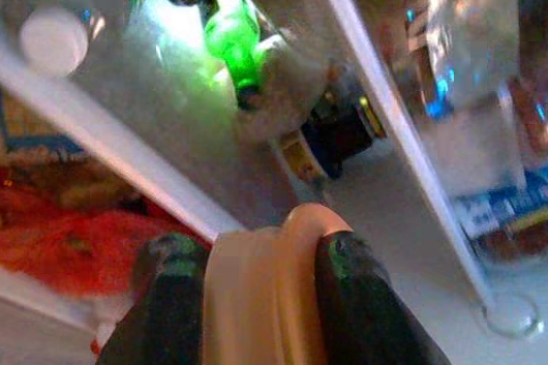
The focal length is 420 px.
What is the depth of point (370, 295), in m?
0.071
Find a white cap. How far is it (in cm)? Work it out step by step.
Position in the image: (53, 33)
Endpoints: (31, 63), (77, 17)
Size in pixels = √((77 - 31)² + (63 - 17)²) = 65 px
Actual size ≈ 3.3 cm
Distance = focal length · actual size / size in pixels = 420 · 3.3 / 65 = 21.3 cm
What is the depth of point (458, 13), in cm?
19.2
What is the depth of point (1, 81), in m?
0.209
